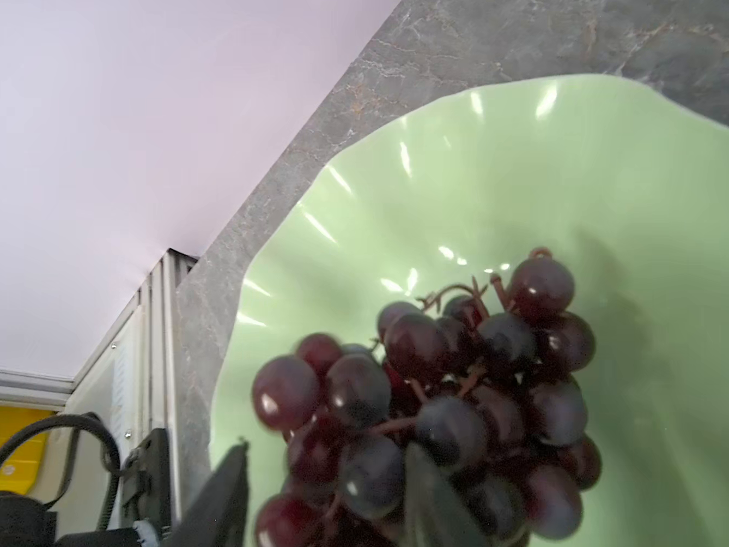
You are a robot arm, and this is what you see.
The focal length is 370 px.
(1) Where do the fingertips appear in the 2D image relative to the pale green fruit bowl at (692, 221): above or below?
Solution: Below
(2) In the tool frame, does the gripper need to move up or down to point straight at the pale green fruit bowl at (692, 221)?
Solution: Up
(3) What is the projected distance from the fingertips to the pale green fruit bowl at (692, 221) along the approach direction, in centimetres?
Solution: 2.2 cm
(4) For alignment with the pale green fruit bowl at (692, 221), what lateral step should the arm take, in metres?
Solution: Right: 0.093 m
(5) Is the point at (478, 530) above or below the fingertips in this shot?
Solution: Below
